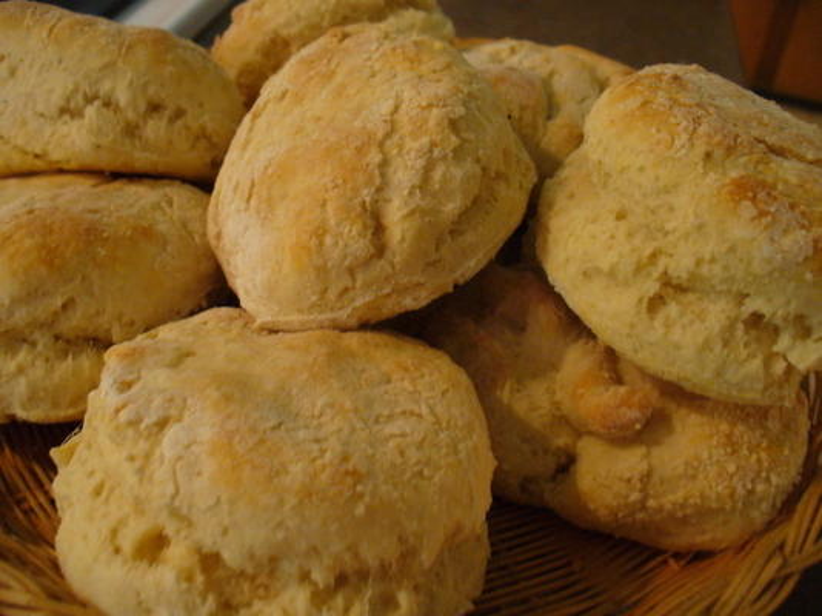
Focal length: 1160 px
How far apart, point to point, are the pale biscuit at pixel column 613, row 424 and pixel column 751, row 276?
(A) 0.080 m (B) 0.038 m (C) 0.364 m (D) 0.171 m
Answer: B
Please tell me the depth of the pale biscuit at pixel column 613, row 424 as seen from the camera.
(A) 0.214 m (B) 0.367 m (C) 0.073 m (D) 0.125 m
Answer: A
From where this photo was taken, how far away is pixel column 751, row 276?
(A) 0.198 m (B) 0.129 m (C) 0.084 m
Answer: A
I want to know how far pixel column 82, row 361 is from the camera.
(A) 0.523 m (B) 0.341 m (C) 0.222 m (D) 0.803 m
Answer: C
